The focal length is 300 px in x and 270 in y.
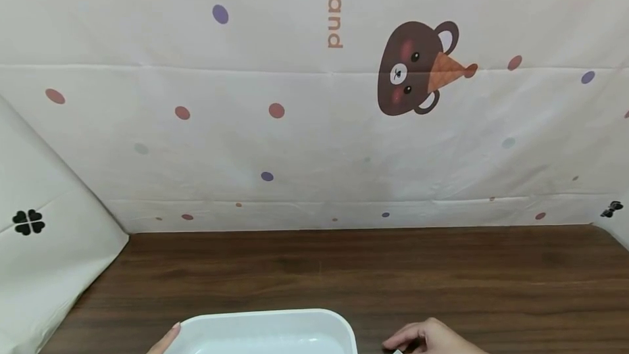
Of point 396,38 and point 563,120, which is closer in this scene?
point 396,38

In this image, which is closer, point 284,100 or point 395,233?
point 284,100

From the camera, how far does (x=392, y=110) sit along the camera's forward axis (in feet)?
1.32

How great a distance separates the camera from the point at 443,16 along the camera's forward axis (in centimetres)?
32.5

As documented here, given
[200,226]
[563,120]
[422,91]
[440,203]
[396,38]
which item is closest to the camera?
[396,38]

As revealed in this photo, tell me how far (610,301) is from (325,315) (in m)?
0.47

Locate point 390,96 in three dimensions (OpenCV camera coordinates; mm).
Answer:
(97, -113, 387)

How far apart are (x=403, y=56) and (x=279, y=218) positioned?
0.38 m

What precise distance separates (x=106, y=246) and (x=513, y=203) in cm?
76.3

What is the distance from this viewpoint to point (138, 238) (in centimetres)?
62.9

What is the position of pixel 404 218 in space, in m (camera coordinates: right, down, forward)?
(0.180, 0.092, 0.588)

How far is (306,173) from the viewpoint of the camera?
1.617ft

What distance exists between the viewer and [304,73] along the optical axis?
0.37 metres

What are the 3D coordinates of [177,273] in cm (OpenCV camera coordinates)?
(-24.2, 19.2, 55.3)

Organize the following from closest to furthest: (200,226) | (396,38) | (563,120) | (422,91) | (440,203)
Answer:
(396,38), (422,91), (563,120), (440,203), (200,226)

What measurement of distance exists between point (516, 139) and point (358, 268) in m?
0.35

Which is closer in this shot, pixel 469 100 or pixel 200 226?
pixel 469 100

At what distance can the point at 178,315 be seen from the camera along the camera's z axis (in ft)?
1.59

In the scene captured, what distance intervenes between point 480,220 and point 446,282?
0.608ft

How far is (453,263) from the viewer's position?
53.6 cm

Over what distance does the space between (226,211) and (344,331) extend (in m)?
0.32

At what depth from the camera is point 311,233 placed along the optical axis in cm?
63.7

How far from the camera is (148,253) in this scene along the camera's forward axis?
0.60 meters
